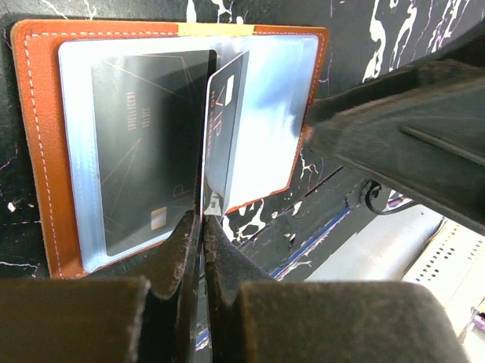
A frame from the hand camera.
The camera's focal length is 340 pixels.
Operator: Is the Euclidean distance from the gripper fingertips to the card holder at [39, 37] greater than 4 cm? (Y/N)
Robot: Y
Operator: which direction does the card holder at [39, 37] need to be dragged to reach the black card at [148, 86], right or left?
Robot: Right
